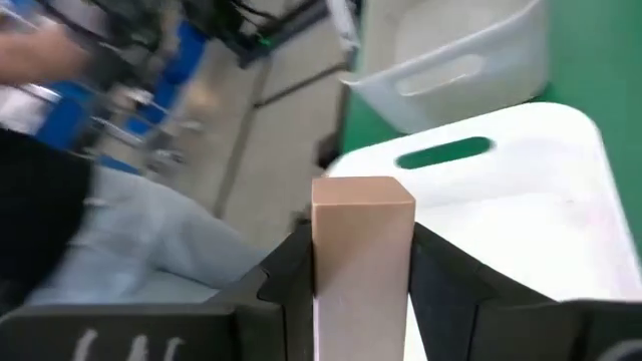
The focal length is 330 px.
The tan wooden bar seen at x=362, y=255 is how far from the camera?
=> ~9.2 cm
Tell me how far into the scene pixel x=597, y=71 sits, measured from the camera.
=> ~21.6 cm
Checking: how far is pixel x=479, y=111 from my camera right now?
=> ~24.5 cm
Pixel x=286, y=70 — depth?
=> ~217.0 cm
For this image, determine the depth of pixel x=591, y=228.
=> ~17.8 cm
